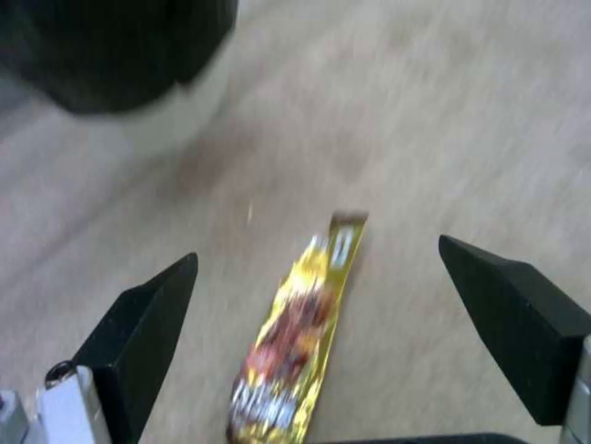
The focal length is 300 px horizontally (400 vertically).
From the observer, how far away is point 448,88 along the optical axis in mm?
410

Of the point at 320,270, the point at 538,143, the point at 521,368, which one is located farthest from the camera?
the point at 538,143

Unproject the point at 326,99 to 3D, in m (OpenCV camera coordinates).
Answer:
(0.045, -0.127, 0.433)

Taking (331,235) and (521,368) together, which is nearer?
(521,368)

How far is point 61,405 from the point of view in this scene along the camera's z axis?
6.4 centimetres

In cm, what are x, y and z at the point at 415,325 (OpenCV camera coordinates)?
(10.9, 7.2, 27.2)

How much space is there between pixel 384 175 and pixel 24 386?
408 mm

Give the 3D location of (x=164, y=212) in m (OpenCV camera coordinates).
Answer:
(-0.163, -0.006, 0.375)

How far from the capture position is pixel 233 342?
0.287m

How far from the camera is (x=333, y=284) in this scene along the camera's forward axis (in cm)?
28.5

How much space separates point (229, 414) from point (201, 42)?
0.229 meters

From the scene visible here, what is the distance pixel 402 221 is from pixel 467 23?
1.047ft

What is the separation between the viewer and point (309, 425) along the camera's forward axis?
24.5cm

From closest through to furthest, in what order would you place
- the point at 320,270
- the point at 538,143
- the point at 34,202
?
the point at 320,270 → the point at 538,143 → the point at 34,202

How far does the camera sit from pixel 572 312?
0.255 feet

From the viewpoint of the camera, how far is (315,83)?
45.3cm

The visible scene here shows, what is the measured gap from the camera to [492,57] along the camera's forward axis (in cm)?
42.9

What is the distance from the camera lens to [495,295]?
9.5 cm

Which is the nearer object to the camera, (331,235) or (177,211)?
(331,235)

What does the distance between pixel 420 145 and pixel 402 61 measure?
135mm

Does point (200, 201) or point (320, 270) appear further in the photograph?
point (200, 201)

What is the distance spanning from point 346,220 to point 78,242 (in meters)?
0.327

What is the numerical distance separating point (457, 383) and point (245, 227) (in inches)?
9.24
